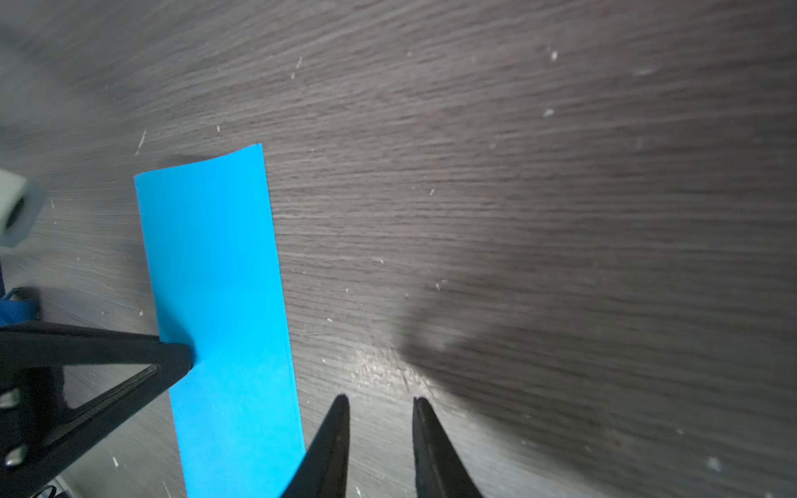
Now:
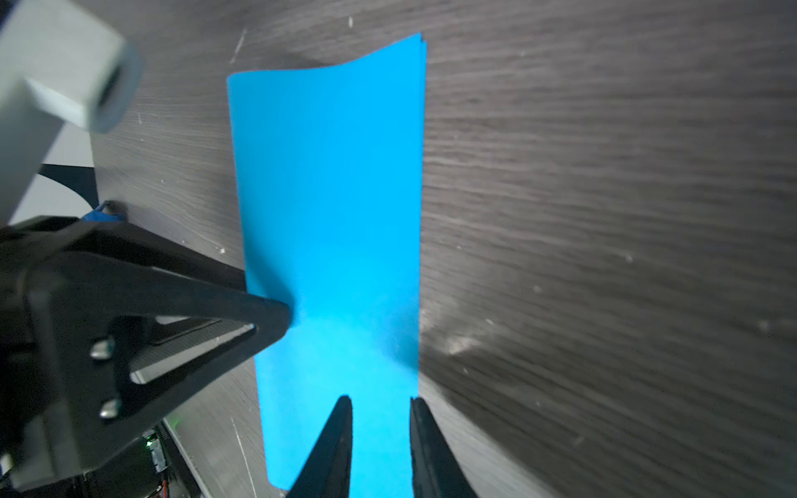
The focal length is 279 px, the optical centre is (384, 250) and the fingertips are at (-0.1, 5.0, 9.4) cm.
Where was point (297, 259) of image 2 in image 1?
[194, 308]
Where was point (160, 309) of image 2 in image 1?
[64, 360]
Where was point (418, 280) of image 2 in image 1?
[283, 302]
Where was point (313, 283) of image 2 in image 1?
[207, 325]
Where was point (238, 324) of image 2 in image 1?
[142, 368]
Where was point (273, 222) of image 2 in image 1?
[177, 278]
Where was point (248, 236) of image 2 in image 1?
[157, 295]
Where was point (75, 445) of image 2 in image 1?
out of view
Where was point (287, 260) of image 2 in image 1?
[187, 310]
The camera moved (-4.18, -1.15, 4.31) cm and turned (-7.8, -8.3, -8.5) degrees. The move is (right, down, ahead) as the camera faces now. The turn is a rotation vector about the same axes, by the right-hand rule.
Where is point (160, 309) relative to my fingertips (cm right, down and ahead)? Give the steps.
Same point in image 1: (64, 360)
Lens distortion: small, but non-square pixels can throw off triangulation
Depth by eye ≈ 9.6 cm
Right of the camera = (x − centre x) × depth ÷ focal length = (160 − 384) × 9.6 ÷ 279 = -7.7 cm
Down from the camera = (y − centre y) × depth ÷ focal length = (309 − 250) × 9.6 ÷ 279 = 2.0 cm
From the fingertips = (right, down, depth) − fingertips = (-7.7, 2.0, 9.6) − (-0.1, 5.0, 9.4) = (-7.6, -3.0, 0.2) cm
If I closed now, would that point be between the fingertips? no
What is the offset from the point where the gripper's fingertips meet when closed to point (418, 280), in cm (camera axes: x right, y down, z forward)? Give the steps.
Same point in image 1: (283, 302)
Lens distortion: small
With the camera's turn undone = (283, 302) rotated by (7.8, 8.3, 8.5) degrees = (324, 250)
Shift in x = 324 − 418 = -94 px
Pixels from centre = 324 − 384 = -60 px
Depth = (focal length × move right − pixels from centre × move ahead) ÷ shift = (279 × (-4.18) − (-60) × 4.31) ÷ (-94) = (-1166.22 − (-258.6)) ÷ (-94) = -907.62 ÷ (-94) = 9.7 cm
Right of the camera = (x − centre x) × depth ÷ focal length = (418 − 384) × 9.7 ÷ 279 = 1.2 cm
Down from the camera = (y − centre y) × depth ÷ focal length = (280 − 250) × 9.7 ÷ 279 = 1.0 cm
From the fingertips = (right, down, depth) − fingertips = (1.2, 1.0, 9.7) − (-0.1, 5.0, 9.4) = (1.3, -4.0, 0.3) cm
If I closed now, would that point be between the fingertips? no
